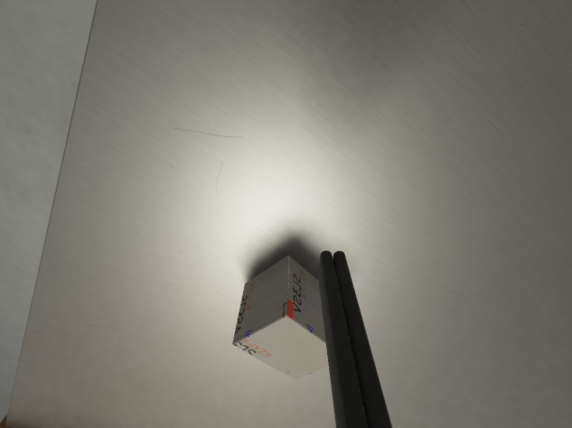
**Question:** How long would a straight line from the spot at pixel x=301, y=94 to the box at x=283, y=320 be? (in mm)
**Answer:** 174mm

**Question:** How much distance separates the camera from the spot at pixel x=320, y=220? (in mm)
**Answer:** 239mm

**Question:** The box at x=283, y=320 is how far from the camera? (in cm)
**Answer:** 20.6cm

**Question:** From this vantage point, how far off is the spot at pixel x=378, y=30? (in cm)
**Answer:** 15.9cm

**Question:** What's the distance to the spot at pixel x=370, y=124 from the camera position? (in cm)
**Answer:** 19.0cm

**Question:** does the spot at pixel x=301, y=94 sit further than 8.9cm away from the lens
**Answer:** yep

